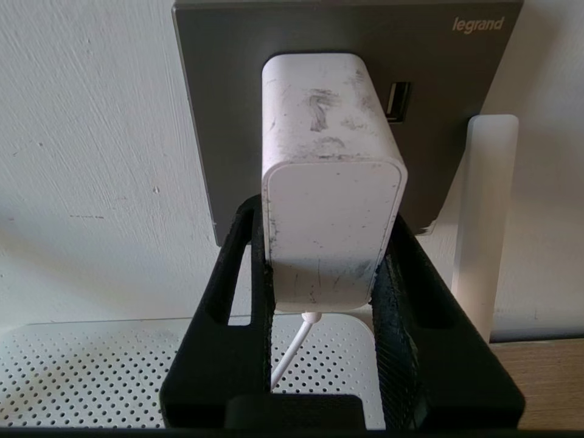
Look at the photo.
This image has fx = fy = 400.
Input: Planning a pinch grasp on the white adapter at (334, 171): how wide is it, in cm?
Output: 3.1cm.
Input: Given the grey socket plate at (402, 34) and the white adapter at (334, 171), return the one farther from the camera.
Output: The grey socket plate.
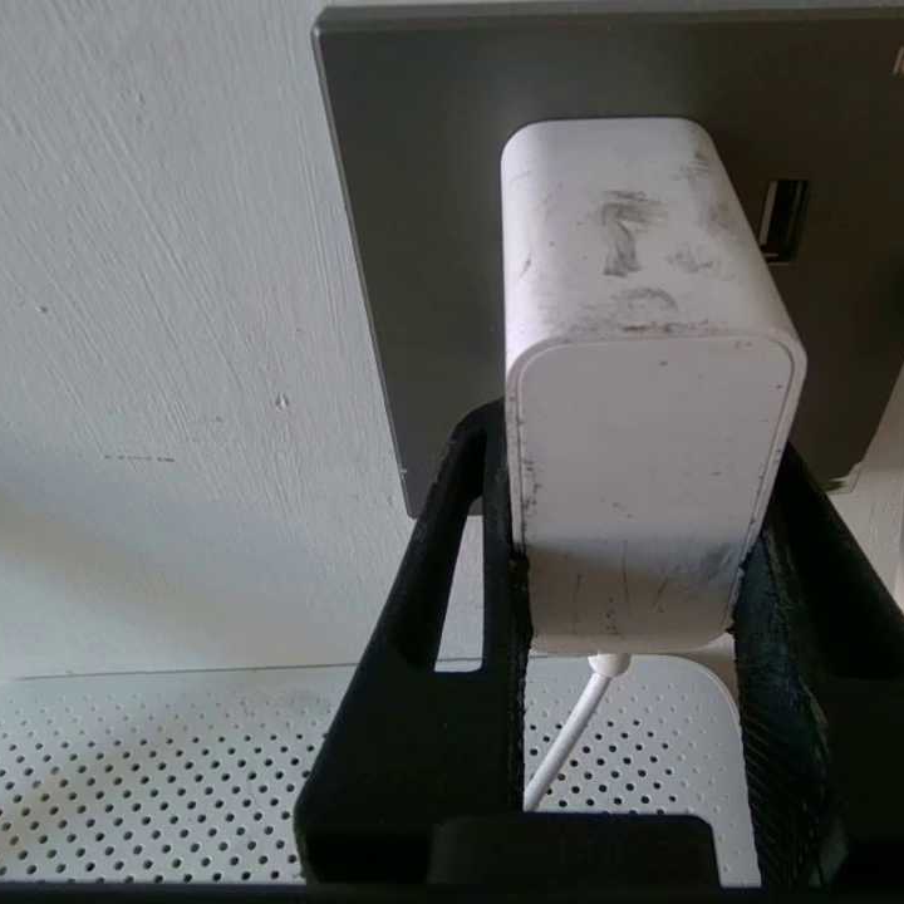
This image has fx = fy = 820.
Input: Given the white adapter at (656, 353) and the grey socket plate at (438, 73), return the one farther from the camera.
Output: The grey socket plate.
